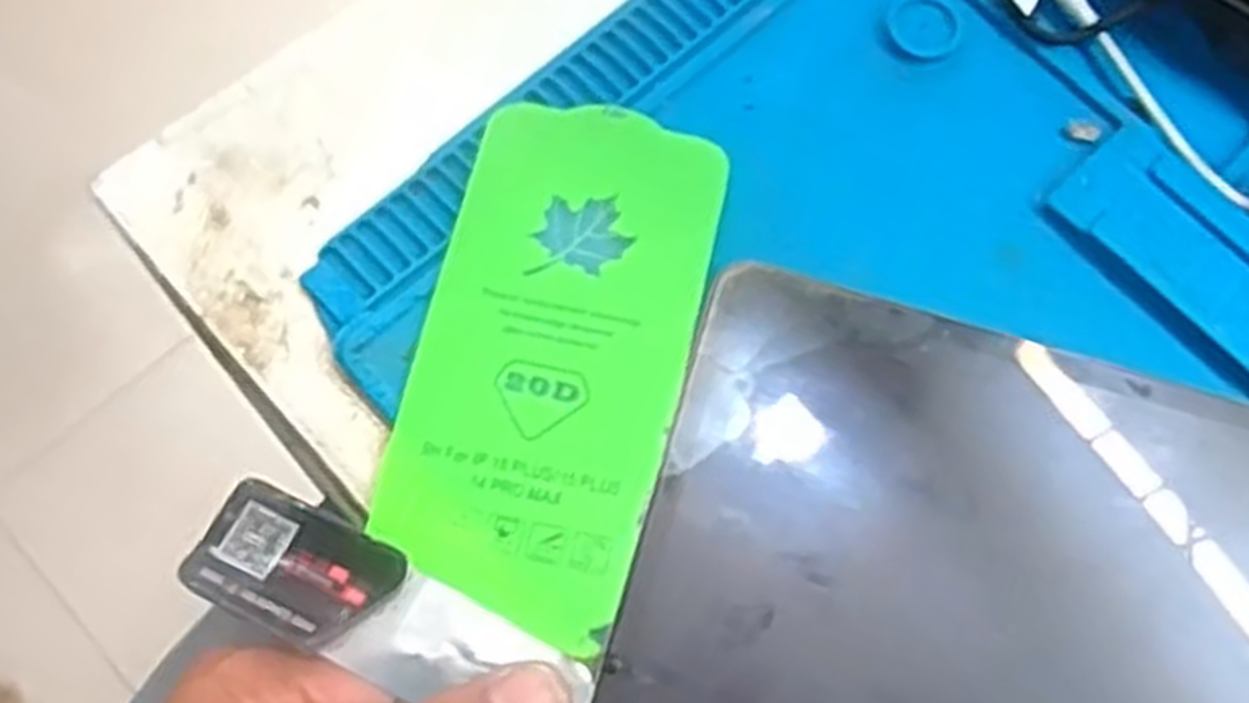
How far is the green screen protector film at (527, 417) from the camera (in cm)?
35.2
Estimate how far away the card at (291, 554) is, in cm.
32.7
